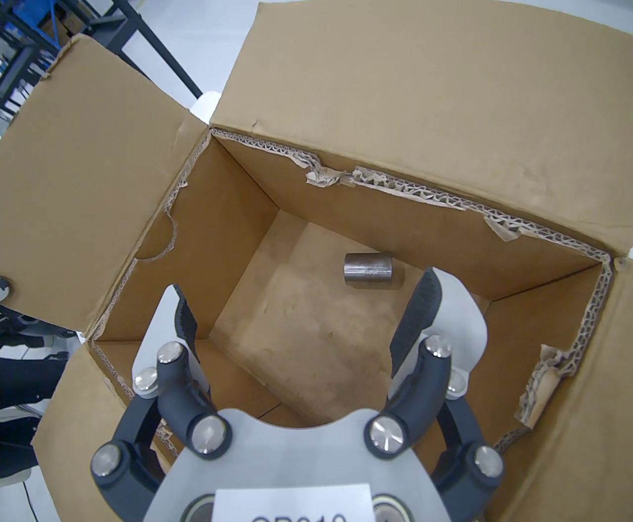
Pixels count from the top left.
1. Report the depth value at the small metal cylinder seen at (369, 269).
25.9 cm, roughly.
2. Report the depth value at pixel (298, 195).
25.7 cm, roughly.
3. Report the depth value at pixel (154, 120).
19.4 cm, roughly.
